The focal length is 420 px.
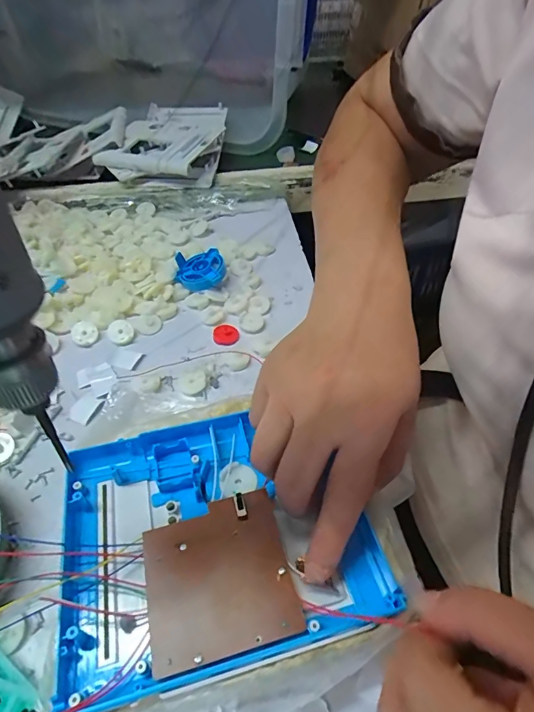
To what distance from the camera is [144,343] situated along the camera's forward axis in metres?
0.39

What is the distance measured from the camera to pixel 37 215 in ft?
1.64

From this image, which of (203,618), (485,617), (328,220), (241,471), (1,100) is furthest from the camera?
(1,100)

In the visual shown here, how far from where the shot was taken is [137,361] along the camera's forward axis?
37.0cm

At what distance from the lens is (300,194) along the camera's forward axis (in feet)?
1.85

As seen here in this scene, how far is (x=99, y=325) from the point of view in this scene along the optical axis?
15.50 inches

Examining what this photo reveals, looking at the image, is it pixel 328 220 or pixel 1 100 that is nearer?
pixel 328 220

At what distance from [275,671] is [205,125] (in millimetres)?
655

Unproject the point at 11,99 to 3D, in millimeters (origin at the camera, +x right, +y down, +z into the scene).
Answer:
(-446, -448, 737)

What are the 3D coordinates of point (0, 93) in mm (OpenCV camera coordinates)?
(-448, -441, 709)

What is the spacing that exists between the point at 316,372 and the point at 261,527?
0.305 feet

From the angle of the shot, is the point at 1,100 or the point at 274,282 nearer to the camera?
the point at 274,282

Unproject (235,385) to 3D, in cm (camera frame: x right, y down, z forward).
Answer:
(-2.7, 2.5, 35.1)

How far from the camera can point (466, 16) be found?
0.26 metres

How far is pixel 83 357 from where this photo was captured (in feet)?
1.23

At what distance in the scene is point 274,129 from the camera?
623 millimetres

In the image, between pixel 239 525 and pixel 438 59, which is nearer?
pixel 239 525

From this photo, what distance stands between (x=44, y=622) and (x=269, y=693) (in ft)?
0.45

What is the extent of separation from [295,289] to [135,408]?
20.4 centimetres

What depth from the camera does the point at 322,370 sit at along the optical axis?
0.22m

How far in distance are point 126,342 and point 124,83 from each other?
2.066ft

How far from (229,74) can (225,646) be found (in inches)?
44.02

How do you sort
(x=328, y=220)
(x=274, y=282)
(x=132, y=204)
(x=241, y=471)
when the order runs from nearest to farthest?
1. (x=241, y=471)
2. (x=328, y=220)
3. (x=274, y=282)
4. (x=132, y=204)
